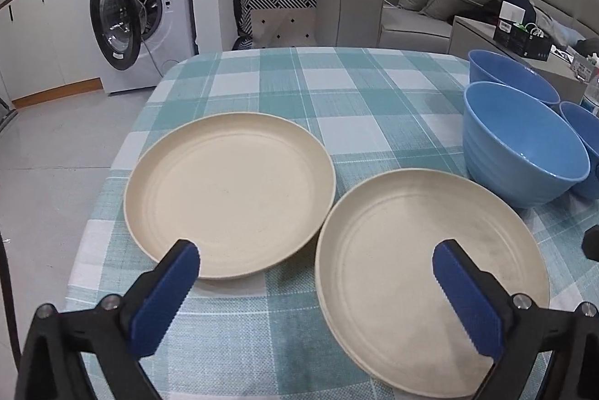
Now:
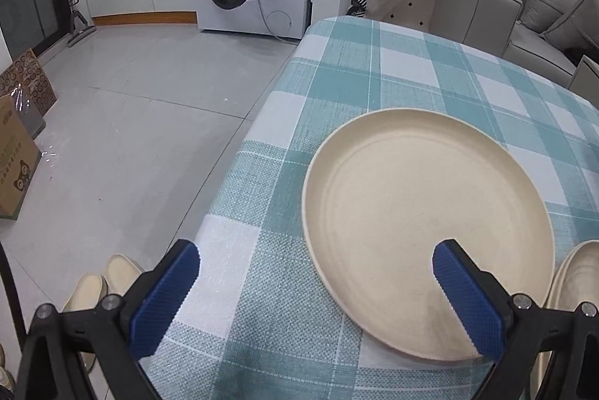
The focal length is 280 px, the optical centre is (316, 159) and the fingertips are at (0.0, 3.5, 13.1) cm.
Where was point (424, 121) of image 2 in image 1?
[222, 123]
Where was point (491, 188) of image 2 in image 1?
[283, 156]
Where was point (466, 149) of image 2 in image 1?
[260, 133]
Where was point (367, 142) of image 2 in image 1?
[178, 151]
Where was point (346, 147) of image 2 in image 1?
[160, 157]
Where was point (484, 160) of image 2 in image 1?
[277, 136]
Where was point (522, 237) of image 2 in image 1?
[313, 185]
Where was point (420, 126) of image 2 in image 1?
[218, 127]
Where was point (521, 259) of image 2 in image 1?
[312, 202]
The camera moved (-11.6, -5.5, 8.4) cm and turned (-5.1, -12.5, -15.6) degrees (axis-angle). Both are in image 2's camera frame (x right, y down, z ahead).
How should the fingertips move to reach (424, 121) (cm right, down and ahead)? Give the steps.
Same point in image 1: (222, 123)
Lens distortion: too large to triangulate
Depth ≈ 23.2 cm
Right of the camera ≈ 9.5 cm
Down from the camera ≈ -3.3 cm
Offset = (right, down, depth) - fingertips = (9.5, -3.3, 23.2) - (0.0, 3.5, 13.1) = (9.5, -6.8, 10.1) cm
Between the fingers? no
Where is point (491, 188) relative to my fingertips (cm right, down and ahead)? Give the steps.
Same point in image 1: (283, 156)
Lens distortion: too large to triangulate
Depth ≈ 20.6 cm
Right of the camera ≈ 15.0 cm
Down from the camera ≈ 2.5 cm
Offset = (right, down, depth) - fingertips = (15.0, 2.5, 20.6) - (0.0, 3.5, 13.1) = (15.0, -1.0, 7.5) cm
Between the fingers? no
